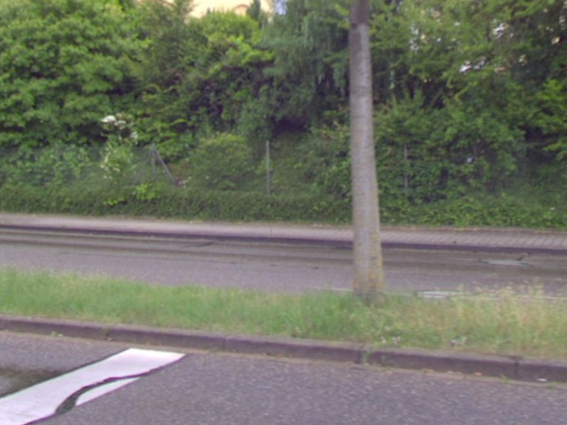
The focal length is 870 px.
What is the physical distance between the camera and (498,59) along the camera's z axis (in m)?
16.9

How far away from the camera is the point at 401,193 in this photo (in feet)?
56.7

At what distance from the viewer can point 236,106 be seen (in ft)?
69.4

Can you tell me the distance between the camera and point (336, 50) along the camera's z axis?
18.5m

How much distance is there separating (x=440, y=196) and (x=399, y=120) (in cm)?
333

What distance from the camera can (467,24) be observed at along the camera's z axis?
17.7m

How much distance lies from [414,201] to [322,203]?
6.23 ft

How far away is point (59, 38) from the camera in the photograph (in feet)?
73.8

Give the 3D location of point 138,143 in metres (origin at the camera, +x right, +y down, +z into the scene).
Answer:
(-3.77, -1.72, 22.26)

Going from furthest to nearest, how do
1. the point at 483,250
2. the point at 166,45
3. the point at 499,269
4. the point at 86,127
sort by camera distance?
1. the point at 86,127
2. the point at 166,45
3. the point at 483,250
4. the point at 499,269

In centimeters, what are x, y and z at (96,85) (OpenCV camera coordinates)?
(-495, -327, 2269)

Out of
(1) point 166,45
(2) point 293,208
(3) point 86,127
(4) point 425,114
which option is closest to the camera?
(4) point 425,114

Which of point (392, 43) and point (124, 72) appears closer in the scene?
point (392, 43)

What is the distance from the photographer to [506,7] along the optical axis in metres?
15.9

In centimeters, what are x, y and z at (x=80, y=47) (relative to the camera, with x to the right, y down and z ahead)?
(-537, -423, 2254)

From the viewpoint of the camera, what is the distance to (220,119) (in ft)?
71.5

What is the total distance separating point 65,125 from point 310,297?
14460mm

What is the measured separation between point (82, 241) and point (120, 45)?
8.08 meters

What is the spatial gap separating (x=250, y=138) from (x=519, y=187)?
6.12 metres

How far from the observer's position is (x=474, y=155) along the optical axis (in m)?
16.7

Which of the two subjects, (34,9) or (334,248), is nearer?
(334,248)

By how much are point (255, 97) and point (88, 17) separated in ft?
19.5

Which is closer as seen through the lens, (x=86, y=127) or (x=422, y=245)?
(x=422, y=245)
